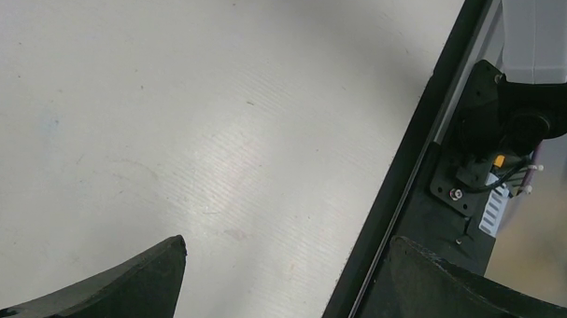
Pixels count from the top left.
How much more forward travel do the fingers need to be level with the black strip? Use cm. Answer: 17.0 centimeters
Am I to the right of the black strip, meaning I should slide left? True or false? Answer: false
